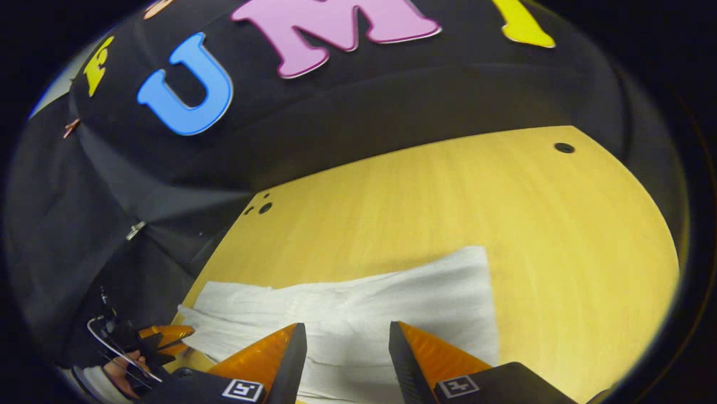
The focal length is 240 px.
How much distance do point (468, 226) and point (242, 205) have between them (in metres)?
0.849

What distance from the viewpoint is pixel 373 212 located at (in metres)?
0.448

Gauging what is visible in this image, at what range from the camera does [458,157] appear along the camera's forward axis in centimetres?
48.8

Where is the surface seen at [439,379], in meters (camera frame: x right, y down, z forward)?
(0.039, 0.087, 0.069)

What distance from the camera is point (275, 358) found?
0.294 feet

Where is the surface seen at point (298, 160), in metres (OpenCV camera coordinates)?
(-0.180, -0.147, 0.683)

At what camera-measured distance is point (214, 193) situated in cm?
79.3

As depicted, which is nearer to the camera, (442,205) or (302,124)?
(442,205)

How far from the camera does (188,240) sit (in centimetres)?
79.6

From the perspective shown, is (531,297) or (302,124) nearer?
(531,297)

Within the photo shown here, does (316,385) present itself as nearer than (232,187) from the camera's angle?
Yes

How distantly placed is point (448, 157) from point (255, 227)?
1.897 feet

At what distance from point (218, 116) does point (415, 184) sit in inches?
23.16

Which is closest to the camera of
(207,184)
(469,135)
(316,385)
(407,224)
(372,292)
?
(316,385)

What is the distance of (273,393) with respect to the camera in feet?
0.192

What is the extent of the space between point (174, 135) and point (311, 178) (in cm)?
54.8

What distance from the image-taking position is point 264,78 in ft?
1.567

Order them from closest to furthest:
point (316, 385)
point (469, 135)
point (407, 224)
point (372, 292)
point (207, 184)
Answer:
point (316, 385) → point (372, 292) → point (407, 224) → point (469, 135) → point (207, 184)

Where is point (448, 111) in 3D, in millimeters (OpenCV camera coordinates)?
(228, -262, 510)

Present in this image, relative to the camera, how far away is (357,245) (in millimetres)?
389

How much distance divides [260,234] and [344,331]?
1.430 ft

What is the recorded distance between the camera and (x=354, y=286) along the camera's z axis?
305mm

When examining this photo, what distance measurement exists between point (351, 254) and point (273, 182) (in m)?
0.514
